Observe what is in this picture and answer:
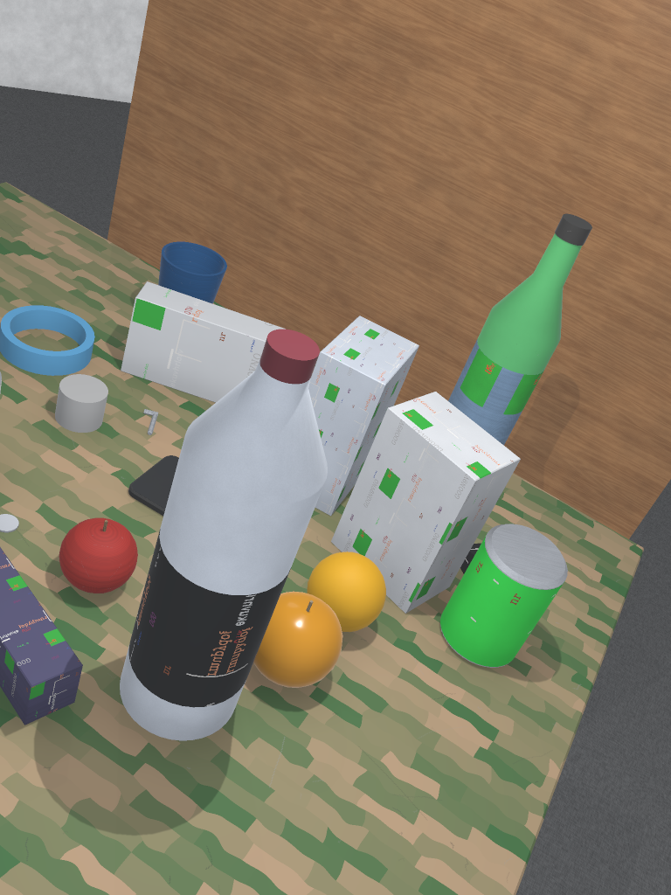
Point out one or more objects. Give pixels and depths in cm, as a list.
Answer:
- bottle (519, 338): 88.5 cm

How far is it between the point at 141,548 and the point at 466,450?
0.942 feet

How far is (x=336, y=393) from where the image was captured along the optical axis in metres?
0.81

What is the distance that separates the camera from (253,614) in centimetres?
57.2

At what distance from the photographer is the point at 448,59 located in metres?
1.13

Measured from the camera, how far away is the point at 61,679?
605 millimetres

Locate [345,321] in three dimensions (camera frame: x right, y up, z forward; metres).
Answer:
(0.015, 0.191, 1.364)

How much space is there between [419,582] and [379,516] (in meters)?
0.07

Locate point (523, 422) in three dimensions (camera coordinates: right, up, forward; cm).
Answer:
(27.1, 3.6, 129.7)

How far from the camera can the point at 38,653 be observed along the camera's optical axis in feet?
1.99

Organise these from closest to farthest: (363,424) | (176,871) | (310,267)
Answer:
(176,871), (363,424), (310,267)

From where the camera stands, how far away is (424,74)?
1155 millimetres

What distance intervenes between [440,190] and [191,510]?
816 mm

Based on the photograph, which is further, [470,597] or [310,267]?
[310,267]

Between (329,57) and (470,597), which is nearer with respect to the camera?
(470,597)

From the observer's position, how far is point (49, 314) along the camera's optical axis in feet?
3.17

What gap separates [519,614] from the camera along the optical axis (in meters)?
0.74

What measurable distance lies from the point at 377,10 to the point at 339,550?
0.72 meters
